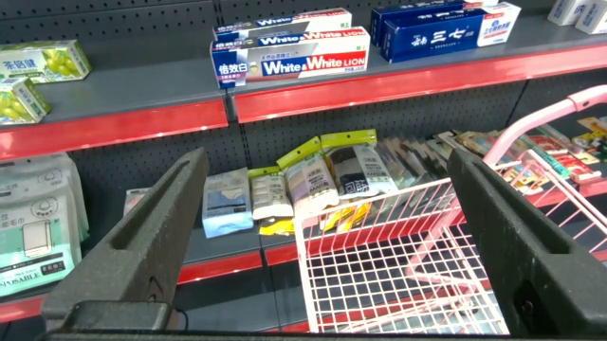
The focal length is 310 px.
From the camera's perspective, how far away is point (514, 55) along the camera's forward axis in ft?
1.678

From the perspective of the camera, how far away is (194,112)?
0.436 meters

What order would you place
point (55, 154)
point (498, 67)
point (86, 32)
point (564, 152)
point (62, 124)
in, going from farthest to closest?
point (564, 152) → point (55, 154) → point (86, 32) → point (498, 67) → point (62, 124)

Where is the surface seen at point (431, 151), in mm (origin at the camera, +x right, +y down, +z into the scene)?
(398, -57, 965)

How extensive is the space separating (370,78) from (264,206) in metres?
0.439

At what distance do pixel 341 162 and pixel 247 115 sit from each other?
0.436m

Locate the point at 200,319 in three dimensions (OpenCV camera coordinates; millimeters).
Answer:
(-346, 512, 1064)

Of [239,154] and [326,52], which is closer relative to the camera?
[326,52]

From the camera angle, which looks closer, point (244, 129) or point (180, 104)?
point (180, 104)

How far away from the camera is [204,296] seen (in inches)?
43.31

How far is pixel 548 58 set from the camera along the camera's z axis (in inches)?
20.82

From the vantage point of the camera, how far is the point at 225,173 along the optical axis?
88.1 centimetres

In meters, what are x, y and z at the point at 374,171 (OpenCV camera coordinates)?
(0.181, 0.006, 0.790)

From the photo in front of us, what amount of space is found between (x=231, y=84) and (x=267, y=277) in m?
0.873

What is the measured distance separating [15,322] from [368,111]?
50.02 inches

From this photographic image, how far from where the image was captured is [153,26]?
63.5 cm

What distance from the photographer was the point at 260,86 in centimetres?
44.5

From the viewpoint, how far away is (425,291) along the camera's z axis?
1042 mm

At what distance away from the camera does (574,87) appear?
1.035 m

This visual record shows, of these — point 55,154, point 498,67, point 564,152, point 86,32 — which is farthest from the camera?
point 564,152

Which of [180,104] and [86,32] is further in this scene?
[86,32]

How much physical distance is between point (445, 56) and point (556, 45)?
0.648ft

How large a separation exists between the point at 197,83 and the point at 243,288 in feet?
2.848
